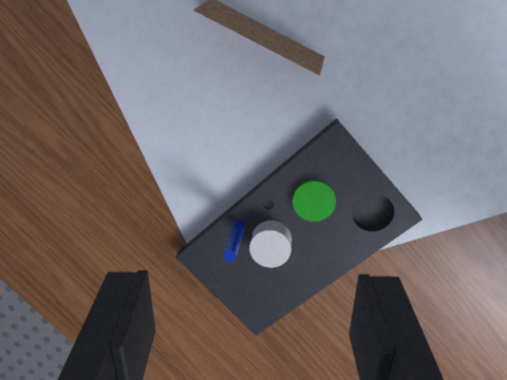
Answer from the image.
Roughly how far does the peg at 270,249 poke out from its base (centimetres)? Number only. 2.3
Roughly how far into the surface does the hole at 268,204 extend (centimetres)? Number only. 0.4
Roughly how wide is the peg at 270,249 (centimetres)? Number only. 3.9
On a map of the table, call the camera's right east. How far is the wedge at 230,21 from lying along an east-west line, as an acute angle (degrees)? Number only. 26
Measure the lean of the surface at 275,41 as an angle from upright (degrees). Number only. 15
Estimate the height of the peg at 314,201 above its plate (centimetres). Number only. 0.6
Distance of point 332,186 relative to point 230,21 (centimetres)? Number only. 17.1
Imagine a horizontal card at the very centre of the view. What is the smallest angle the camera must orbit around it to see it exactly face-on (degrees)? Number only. 20
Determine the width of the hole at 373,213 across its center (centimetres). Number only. 3.9
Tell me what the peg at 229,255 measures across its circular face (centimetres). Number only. 1.1
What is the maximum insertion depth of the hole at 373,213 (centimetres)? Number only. 1.3
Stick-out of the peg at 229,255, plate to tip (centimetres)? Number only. 6.5
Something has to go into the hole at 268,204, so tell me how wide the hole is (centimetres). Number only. 1.0
